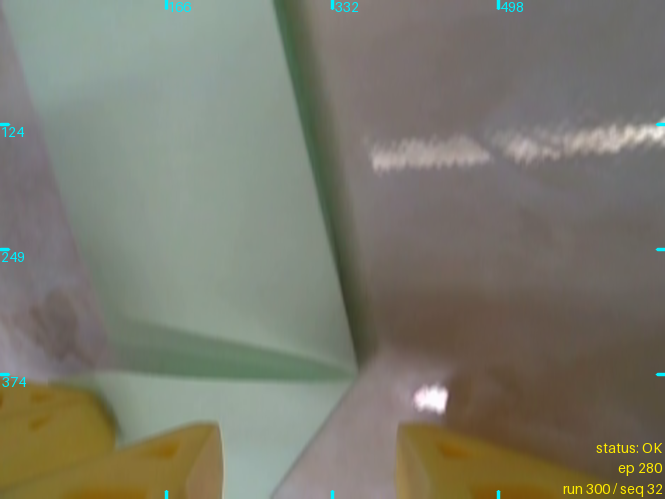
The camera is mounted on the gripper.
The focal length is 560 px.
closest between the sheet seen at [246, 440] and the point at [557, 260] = The point at [557, 260].
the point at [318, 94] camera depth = 0.096m.
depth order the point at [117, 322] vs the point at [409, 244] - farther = The point at [117, 322].
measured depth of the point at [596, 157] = 0.072m.
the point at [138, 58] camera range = 0.124m.
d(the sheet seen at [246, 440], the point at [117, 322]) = 0.056m.
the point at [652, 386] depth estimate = 0.075m.
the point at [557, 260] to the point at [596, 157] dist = 0.015m.
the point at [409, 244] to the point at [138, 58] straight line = 0.079m.
